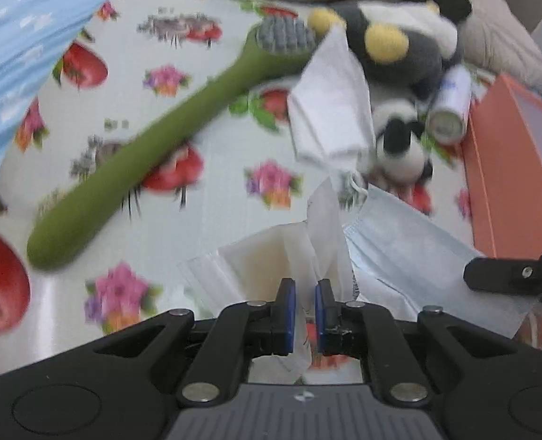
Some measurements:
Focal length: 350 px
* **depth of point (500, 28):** 78.5 centimetres
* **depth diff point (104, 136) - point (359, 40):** -11.6 centimetres
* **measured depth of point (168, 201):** 28.7 centimetres
